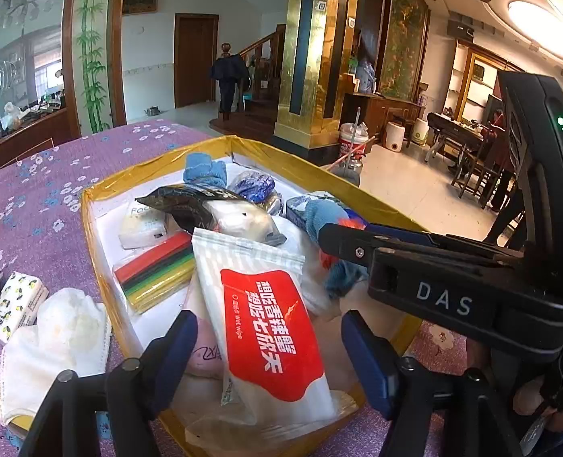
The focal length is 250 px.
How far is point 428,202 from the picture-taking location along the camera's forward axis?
2121 millimetres

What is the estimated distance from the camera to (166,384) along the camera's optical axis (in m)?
0.07

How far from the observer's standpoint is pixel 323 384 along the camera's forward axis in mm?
82

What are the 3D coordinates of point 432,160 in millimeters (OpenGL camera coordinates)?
(2424, 1133, -3338)

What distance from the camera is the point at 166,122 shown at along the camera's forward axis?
581 mm

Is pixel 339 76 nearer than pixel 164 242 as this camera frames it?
No

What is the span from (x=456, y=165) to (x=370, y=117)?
183.7 cm

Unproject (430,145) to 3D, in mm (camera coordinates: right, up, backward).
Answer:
(2828, 1614, -3901)

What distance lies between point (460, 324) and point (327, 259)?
0.391 ft

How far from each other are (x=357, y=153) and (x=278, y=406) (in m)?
2.39

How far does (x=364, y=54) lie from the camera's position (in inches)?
91.06

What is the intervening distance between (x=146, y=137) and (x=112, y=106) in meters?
0.88

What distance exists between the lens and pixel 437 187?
8.155 ft

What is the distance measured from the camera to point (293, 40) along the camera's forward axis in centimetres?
166.6

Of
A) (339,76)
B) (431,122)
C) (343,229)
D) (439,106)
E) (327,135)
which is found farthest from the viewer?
(439,106)

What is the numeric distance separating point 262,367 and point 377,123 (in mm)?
3310

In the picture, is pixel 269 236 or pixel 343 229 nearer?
pixel 343 229

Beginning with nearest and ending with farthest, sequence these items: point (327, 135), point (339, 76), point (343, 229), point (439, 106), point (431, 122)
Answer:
point (343, 229), point (339, 76), point (327, 135), point (431, 122), point (439, 106)

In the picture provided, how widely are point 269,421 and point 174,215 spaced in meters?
0.19

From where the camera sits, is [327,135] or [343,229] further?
[327,135]

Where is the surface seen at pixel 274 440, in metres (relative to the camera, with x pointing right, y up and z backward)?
(-0.001, -0.076, -0.065)

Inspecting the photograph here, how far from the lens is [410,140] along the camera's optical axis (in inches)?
144.91

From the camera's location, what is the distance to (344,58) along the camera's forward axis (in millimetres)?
1770
